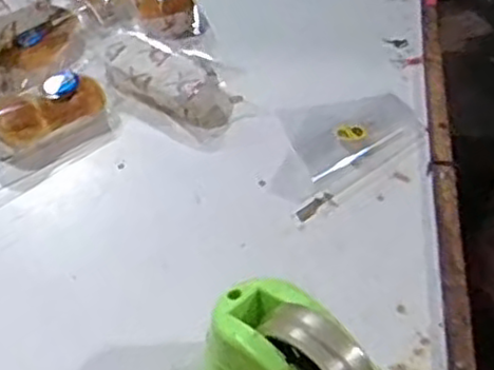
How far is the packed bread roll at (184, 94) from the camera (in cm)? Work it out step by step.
Edges: (106, 44), (238, 118)
Physical size ≈ 17.5 cm
Apparent size = sqrt((238 - 106)^2 + (118 - 44)^2) = 151 px
Focal length ≈ 750 px
Distance = focal length * physical size / apparent size = 750 * 17.5 / 151 = 86.9 cm
